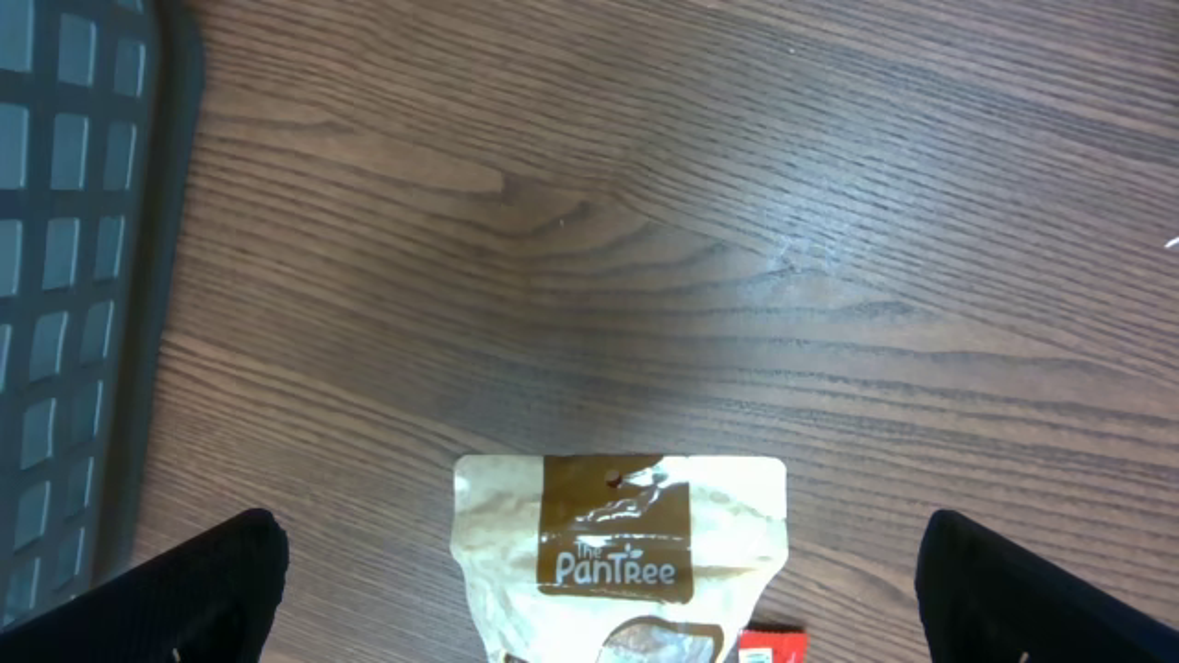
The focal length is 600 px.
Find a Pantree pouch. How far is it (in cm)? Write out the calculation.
Position in the image: (619, 549)
Edge pixels: (455, 558), (785, 558)
Span in pixels = 785 − 455 = 330 px
Real span ≈ 16.0 cm
Depth = focal length × real span ÷ span in pixels = 600 × 16.0 ÷ 330 = 29.1 cm
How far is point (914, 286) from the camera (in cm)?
25.9
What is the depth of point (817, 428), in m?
0.27
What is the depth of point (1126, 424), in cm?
26.0
